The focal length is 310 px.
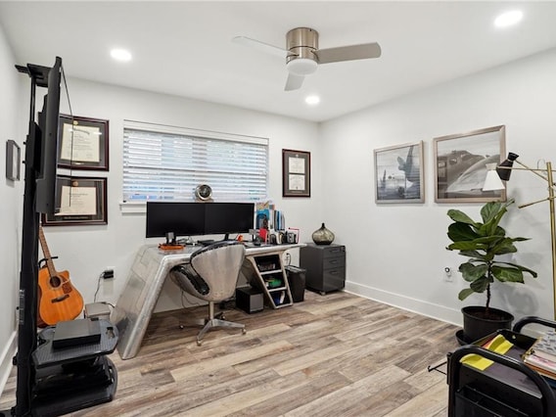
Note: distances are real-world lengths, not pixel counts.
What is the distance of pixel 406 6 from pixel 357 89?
1.49m

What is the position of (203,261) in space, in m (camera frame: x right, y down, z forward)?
(-0.65, 0.46, 2.71)

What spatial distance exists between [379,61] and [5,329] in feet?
12.2

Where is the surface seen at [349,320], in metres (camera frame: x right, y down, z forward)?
(0.78, 1.22, 3.37)

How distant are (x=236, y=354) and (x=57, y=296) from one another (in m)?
1.67

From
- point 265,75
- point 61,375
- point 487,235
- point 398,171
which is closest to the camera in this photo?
point 61,375

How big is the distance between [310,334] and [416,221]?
1.78m

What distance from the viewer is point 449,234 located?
108 inches

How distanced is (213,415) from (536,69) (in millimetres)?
3685

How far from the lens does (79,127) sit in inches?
125

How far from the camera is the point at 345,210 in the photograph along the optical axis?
454 centimetres

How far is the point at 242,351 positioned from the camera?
2656mm

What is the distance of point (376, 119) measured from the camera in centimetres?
408

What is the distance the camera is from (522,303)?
276cm

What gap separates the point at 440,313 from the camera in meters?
3.35

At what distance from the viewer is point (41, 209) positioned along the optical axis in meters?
1.51

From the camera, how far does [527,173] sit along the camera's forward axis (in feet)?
8.90

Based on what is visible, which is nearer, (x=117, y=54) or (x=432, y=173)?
(x=117, y=54)

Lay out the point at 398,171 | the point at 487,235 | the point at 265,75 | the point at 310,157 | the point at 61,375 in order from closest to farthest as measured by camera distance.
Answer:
the point at 61,375 < the point at 487,235 < the point at 265,75 < the point at 398,171 < the point at 310,157

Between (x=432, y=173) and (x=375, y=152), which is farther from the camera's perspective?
(x=375, y=152)

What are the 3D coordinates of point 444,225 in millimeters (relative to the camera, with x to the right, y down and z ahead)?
(1804, 185, 3340)

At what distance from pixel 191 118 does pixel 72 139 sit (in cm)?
133

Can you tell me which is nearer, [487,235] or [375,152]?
[487,235]
